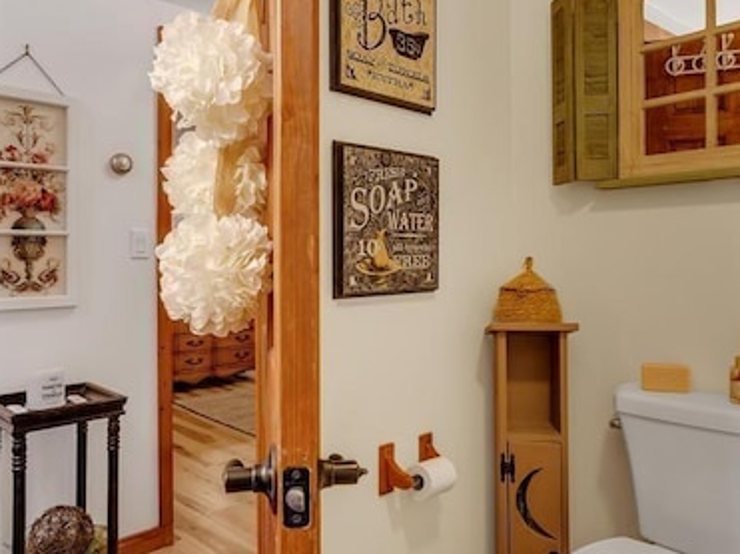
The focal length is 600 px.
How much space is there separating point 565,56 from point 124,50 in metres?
1.67

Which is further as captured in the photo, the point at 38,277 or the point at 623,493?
the point at 38,277

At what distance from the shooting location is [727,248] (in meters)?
1.60

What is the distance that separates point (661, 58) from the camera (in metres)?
1.69

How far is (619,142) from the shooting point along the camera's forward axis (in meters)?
1.74

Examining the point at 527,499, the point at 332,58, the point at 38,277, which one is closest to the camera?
the point at 332,58

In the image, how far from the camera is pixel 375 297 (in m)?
1.58

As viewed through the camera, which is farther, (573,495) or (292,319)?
(573,495)

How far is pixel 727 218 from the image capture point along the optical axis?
1.59 metres

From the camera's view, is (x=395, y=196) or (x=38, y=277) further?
(x=38, y=277)

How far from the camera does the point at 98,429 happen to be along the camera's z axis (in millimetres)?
2300

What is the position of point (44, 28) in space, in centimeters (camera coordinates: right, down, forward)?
(-119, -91, 212)

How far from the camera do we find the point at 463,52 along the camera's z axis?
1.80m

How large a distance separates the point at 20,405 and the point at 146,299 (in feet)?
1.93

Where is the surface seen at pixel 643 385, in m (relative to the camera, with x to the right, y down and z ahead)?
(0.74, 0.29, 1.63)

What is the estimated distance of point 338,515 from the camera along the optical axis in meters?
1.51

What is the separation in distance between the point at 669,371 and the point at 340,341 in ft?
2.90

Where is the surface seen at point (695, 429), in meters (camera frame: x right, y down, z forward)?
(0.80, 0.37, 1.50)

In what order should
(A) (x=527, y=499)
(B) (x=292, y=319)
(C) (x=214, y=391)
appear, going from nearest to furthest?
(B) (x=292, y=319), (A) (x=527, y=499), (C) (x=214, y=391)

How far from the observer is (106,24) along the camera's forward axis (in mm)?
2281

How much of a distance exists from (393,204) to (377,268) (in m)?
0.18

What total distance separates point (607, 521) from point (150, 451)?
1.73m

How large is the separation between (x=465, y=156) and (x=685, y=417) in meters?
0.93
